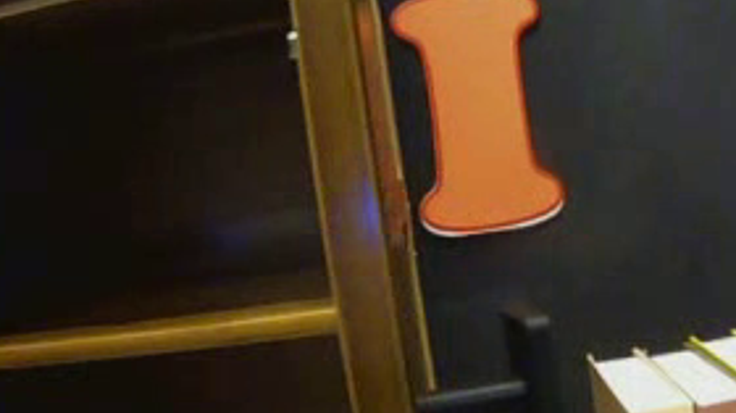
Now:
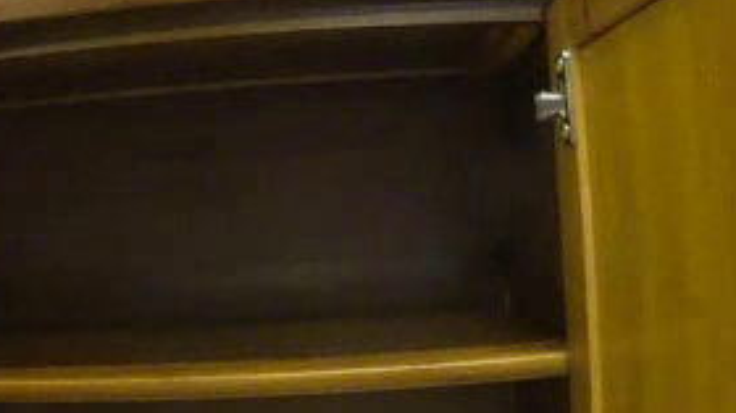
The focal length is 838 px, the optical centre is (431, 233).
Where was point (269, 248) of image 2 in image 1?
[165, 214]
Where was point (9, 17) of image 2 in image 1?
out of view
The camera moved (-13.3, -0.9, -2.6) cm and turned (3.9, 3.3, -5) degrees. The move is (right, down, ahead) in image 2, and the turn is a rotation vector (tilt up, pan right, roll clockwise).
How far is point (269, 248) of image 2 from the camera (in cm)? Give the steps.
Same point in image 1: (165, 214)
Lens distortion: too large to triangulate
Estimated depth ≈ 72.9 cm
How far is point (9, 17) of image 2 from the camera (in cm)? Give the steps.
Same point in image 1: out of view, so can't triangulate
Estimated depth ≈ 37.7 cm
